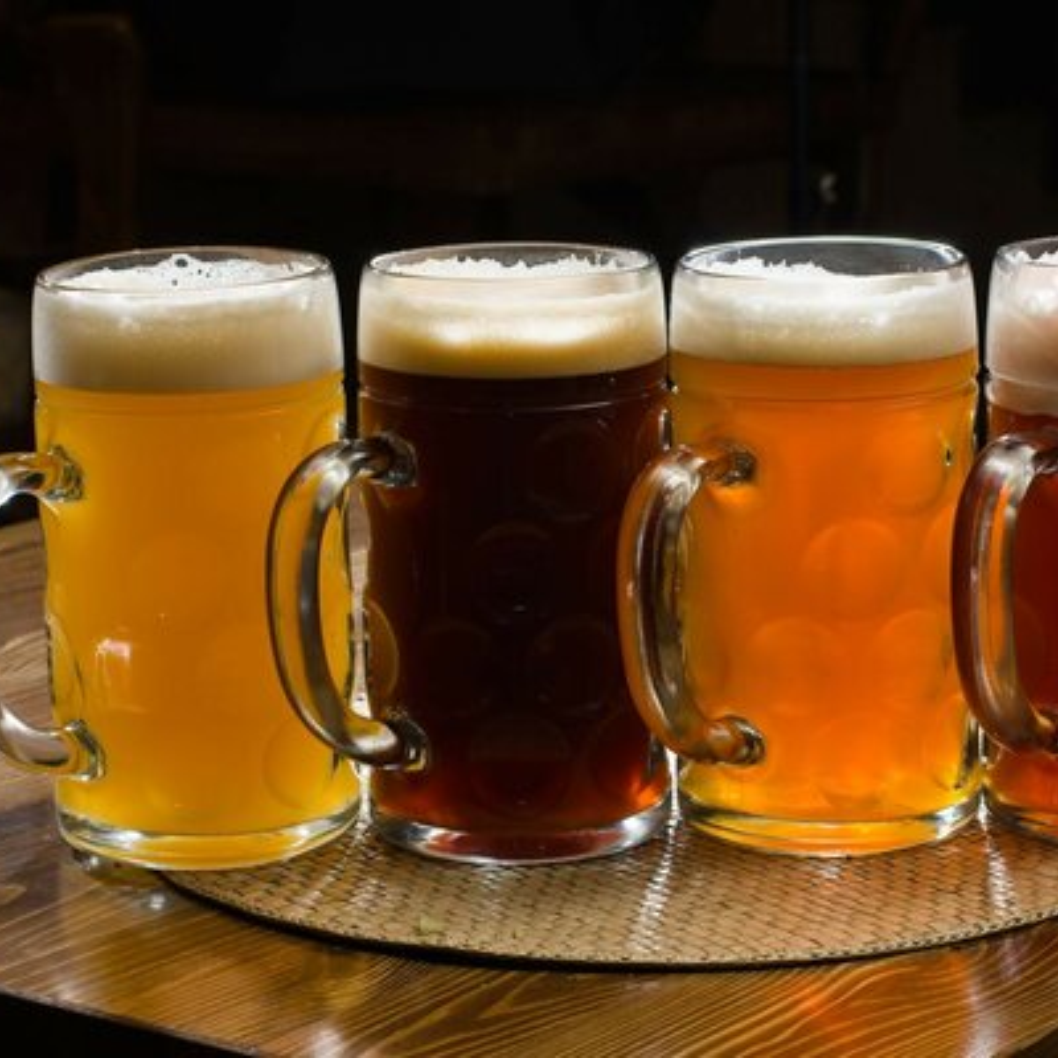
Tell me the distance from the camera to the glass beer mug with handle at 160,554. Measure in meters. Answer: Around 1.26 metres.
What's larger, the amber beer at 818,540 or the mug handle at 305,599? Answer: The amber beer.
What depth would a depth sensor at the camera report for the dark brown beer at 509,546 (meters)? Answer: Around 1.25 metres.
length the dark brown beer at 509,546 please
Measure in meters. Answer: Around 0.20 metres.
